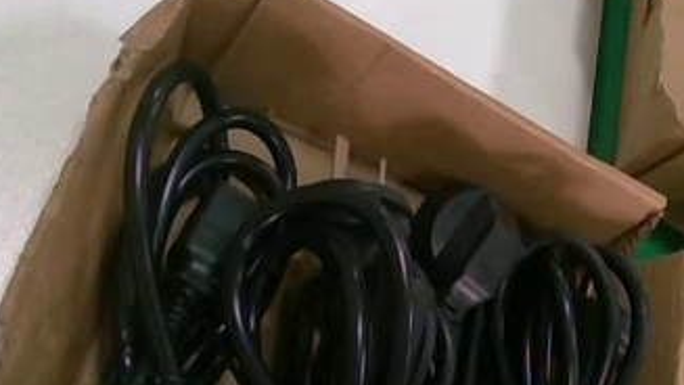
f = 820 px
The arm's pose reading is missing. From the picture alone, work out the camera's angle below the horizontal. roughly 53 degrees
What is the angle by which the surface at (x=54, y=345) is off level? roughly 59 degrees
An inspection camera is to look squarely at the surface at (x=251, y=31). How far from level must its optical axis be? roughly 11 degrees
